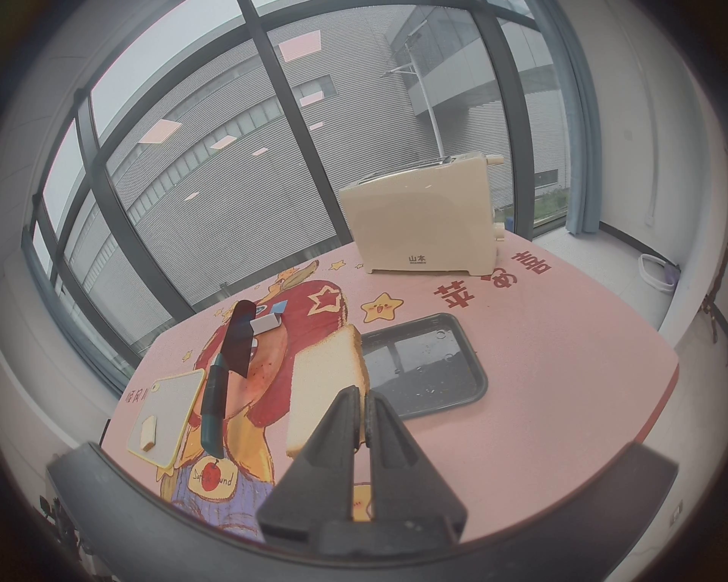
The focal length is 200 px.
camera to the bread slice @ (326, 395) distance pls
9.9 cm

i need the depth for the dark tray @ (471, 395)
15.1 cm

how far is it the dark tray @ (471, 395) to the spot at pixel (236, 298)
62.0 cm

From the camera, how far is the spot at pixel (441, 168)?
20.8 cm

i need the depth for the spot at pixel (284, 182)
105.2 cm

Depth reading at the spot at pixel (242, 163)?
93.9 cm

